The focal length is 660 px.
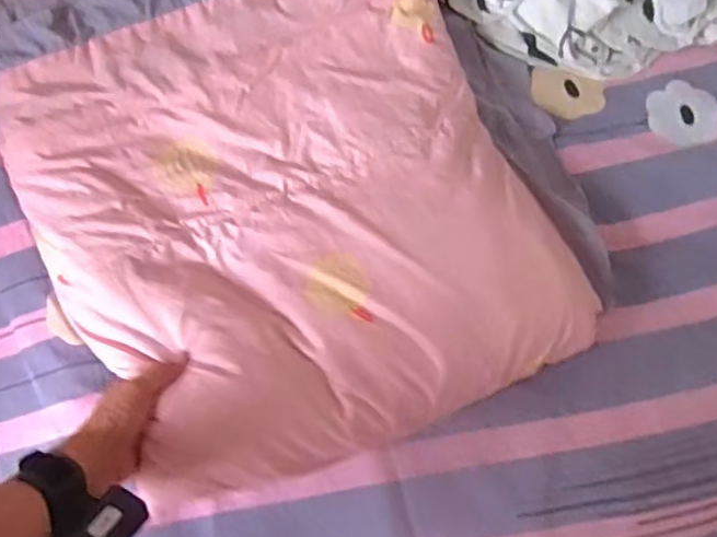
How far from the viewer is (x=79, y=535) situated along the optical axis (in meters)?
0.439

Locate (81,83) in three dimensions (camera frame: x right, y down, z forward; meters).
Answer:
(-0.266, -0.177, 0.595)

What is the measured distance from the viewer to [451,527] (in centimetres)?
65.0

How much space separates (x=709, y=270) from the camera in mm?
735

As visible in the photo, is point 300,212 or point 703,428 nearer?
point 300,212

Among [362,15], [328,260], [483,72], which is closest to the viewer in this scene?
[328,260]

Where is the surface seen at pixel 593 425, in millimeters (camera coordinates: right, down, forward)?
(224, 152, 687)

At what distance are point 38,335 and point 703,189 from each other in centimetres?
73.4

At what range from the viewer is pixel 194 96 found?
0.623m

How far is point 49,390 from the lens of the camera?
0.635 metres

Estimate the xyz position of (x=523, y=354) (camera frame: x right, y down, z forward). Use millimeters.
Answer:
(151, 80, 651)

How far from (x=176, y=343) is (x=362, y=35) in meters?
0.364

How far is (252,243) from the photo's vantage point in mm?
608

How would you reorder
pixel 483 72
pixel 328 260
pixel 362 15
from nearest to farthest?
pixel 328 260, pixel 362 15, pixel 483 72

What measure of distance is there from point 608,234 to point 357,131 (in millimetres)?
297

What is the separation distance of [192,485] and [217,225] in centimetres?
22.9

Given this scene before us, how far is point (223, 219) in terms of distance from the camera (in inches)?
24.11

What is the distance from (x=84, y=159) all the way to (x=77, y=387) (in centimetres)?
22.3

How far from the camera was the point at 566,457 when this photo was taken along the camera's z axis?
679mm

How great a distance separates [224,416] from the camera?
1.768 feet

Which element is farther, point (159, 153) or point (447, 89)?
point (447, 89)

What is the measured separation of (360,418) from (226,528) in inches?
6.53
